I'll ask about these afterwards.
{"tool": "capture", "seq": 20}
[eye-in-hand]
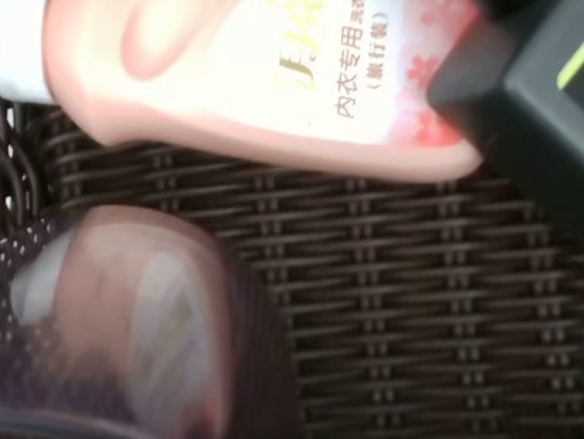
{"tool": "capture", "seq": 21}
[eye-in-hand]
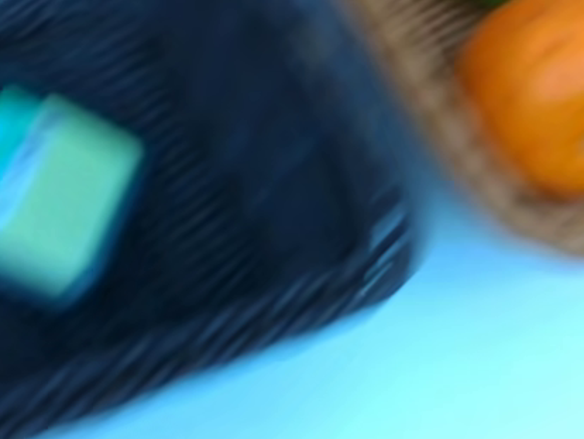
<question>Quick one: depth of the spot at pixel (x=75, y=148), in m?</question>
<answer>0.301 meters.</answer>
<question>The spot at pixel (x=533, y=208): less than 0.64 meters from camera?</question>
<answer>Yes.</answer>
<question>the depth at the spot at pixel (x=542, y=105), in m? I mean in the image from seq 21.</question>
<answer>0.295 meters.</answer>
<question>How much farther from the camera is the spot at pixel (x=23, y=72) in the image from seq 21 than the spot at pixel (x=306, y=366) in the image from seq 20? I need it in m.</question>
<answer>0.097 meters.</answer>
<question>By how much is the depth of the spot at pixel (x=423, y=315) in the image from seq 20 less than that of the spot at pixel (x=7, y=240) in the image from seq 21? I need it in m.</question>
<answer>0.039 meters.</answer>
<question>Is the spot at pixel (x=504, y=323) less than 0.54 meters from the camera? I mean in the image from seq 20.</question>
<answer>Yes.</answer>
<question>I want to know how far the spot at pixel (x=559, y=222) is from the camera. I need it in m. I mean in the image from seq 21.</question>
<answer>0.297 meters.</answer>
